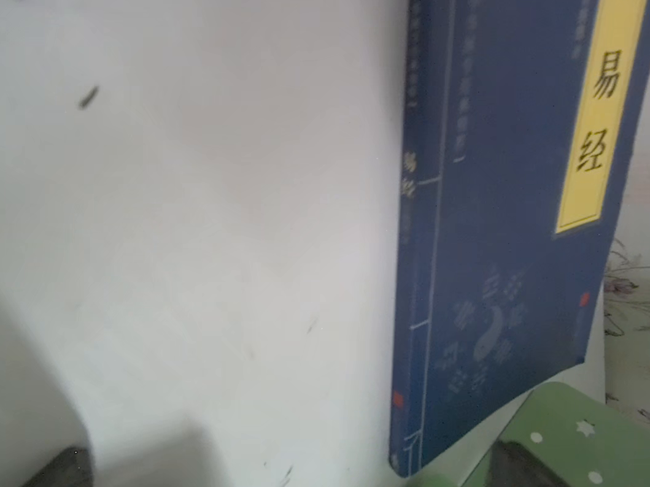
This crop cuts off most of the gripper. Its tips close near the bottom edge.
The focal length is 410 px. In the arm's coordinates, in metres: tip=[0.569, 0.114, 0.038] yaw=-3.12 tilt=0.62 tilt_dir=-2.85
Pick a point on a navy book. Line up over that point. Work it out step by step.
Navy book: at (522, 189)
Going straight down, the gripper lands at: (234, 392)
Error right in the picture ≈ 0.115 m
Error up in the picture ≈ 0.044 m
Picture right, in the arm's axes = (cos(yaw), sin(yaw)) = (cos(-3.12), sin(-3.12)) = (-1.000, -0.022)
Picture up, in the arm's axes = (-sin(yaw), cos(yaw)) = (0.022, -1.000)
Move = error right × picture right + error up × picture up = 0.115 × (-1.000, -0.022) + 0.044 × (0.022, -1.000) = (-0.114, -0.047) m
New position = tip + move = (0.569, 0.114) + (-0.114, -0.047) = (0.455, 0.067) m
Distance to move = √((-0.114)² + (-0.047)²) = 0.123 m
Lined up already (within 0.02 m)? 0.123 ≥ 0.02, so no
